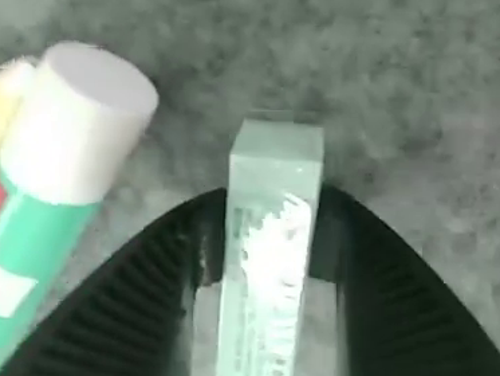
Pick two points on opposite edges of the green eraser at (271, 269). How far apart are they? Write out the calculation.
Physical size ≈ 1.6 cm
Edges: (225, 265), (307, 272)
Size in pixels = √((307 - 225)² + (272 - 265)²) = 82 px
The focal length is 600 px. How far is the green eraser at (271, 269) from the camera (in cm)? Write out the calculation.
Distance = focal length · physical size / size in pixels = 600 · 1.6 / 82 = 11.7 cm
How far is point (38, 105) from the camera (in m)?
0.11
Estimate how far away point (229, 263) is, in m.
0.12
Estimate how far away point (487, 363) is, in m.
0.09
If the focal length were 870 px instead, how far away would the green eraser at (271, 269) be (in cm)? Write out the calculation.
Distance = focal length · physical size / size in pixels = 870 · 1.6 / 82 = 17.0 cm
